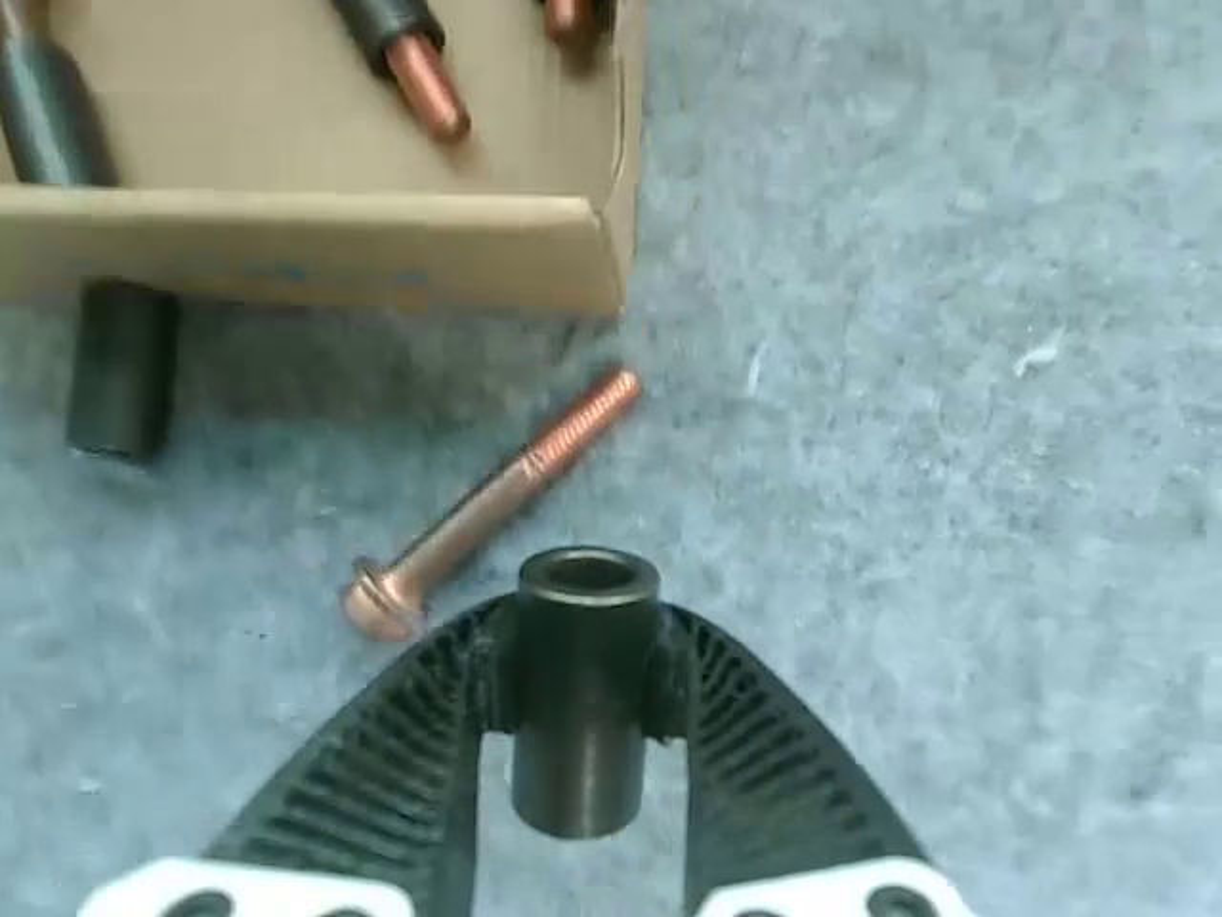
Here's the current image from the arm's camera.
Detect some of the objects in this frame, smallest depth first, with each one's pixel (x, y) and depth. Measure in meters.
copper bolt: [386, 604]; 0.172 m
copper bolt: [415, 63]; 0.180 m
cardboard box: [258, 155]; 0.194 m

